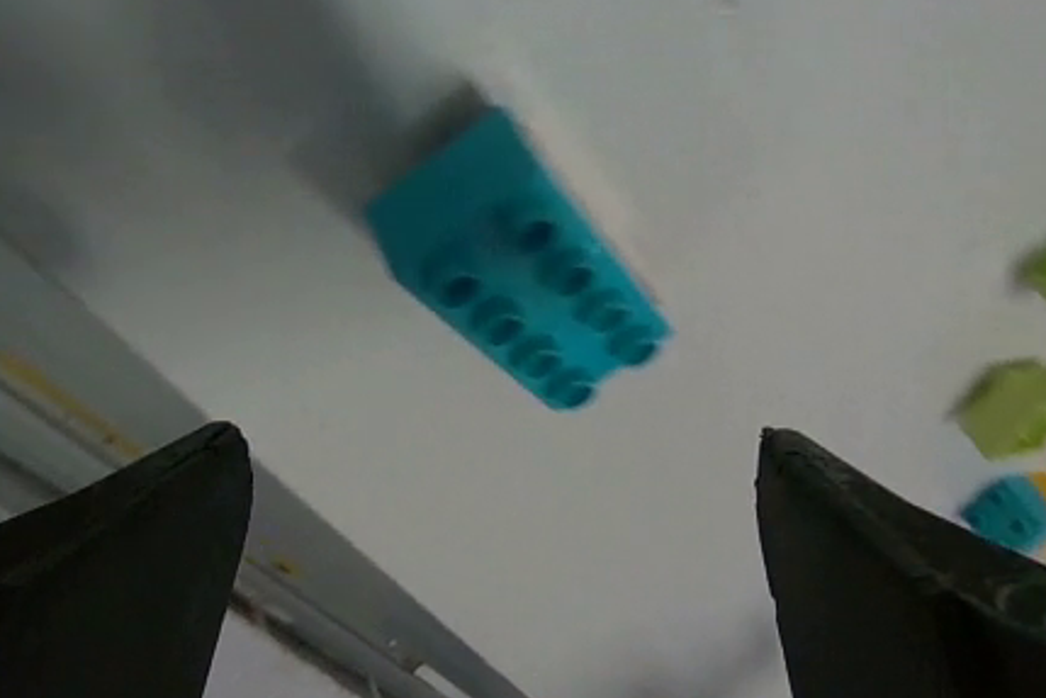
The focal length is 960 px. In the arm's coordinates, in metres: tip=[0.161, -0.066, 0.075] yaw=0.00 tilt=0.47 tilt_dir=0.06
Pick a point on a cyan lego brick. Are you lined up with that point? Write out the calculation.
Cyan lego brick: at (480, 232)
Where the gripper would land: (419, 307)
Error right in the image: about 0.012 m
Error up in the image: about 0.014 m
Image right, in the arm's axes = (cos(yaw), sin(yaw)) = (cos(0.00), sin(0.00)) = (1.000, 0.000)
Image up, in the arm's axes = (-sin(yaw), cos(yaw)) = (0.000, 1.000)
Move = error right * image right + error up * image up = 0.012 * (1.000, 0.000) + 0.014 * (0.000, 1.000) = (0.012, 0.014) m
New position = tip + move = (0.161, -0.066) + (0.012, 0.014) = (0.173, -0.052) m
Length of the move = sqrt(0.012^2 + 0.014^2) = 0.018 m
Lined up (within 0.02 m)? 0.018 < 0.02, so yes
